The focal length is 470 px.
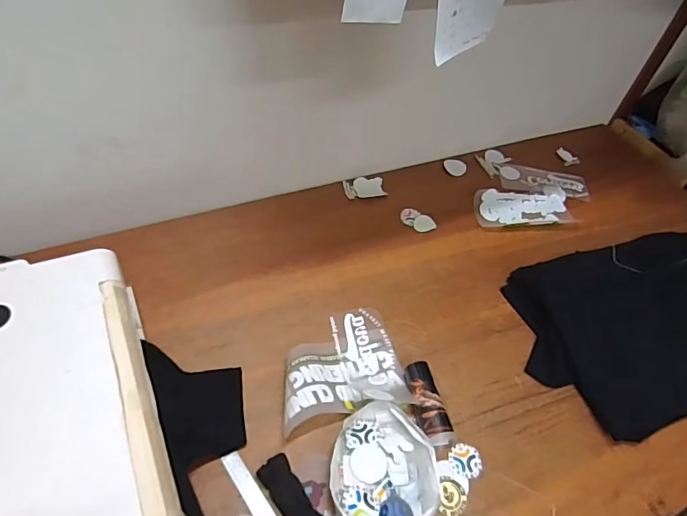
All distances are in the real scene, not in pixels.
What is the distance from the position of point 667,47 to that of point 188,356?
152.0cm

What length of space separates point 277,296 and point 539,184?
78.5 centimetres

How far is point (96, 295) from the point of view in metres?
0.687

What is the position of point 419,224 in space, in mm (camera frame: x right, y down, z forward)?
(180, -80, 1107)

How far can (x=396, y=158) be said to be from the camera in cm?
125.1

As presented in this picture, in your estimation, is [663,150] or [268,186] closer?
[268,186]

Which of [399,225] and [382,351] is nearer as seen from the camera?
[382,351]

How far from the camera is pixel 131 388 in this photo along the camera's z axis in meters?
0.611

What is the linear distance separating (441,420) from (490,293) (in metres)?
0.335

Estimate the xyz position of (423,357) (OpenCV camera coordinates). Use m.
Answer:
(0.153, 0.189, 0.890)

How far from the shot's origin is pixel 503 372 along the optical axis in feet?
2.932

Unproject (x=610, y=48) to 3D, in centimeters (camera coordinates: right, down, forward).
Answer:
(74.9, -58.7, 130.8)

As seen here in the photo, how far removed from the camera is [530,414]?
852mm

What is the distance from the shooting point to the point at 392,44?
3.624 ft

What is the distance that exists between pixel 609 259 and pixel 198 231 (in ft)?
2.969

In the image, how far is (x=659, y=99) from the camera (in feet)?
4.655

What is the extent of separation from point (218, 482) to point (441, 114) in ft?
3.258

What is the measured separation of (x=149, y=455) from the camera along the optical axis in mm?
567

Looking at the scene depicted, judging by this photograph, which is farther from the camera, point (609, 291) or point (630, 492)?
point (609, 291)

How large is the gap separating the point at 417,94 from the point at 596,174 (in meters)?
0.587

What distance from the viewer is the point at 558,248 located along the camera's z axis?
1.130 meters

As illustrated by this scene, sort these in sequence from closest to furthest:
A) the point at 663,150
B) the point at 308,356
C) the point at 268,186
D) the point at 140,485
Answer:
the point at 140,485 < the point at 308,356 < the point at 268,186 < the point at 663,150

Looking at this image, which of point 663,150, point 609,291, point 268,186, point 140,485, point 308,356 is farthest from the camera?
point 663,150
